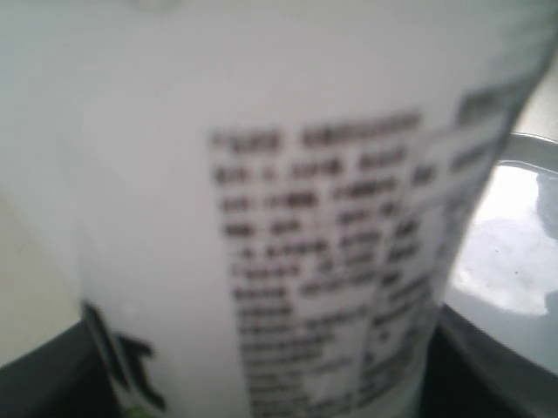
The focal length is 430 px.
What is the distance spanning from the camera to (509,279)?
18.3 centimetres

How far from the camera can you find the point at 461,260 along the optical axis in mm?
195

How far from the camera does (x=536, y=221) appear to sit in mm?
212

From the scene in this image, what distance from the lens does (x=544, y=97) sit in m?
0.330

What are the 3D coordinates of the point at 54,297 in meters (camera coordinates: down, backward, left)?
(0.050, -0.201, 0.103)

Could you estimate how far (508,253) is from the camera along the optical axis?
19.6 centimetres

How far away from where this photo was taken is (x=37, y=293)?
20.3 centimetres

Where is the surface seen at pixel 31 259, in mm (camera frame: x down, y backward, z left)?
(36, -224, 127)

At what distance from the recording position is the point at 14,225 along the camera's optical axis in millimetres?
252

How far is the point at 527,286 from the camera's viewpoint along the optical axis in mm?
179

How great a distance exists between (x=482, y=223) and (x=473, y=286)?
46 millimetres

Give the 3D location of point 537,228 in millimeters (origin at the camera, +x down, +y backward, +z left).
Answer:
(19, -208, -125)

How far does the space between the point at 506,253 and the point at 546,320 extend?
0.038 m

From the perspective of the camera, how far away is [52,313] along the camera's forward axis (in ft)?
0.631

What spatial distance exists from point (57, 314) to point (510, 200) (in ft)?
0.746
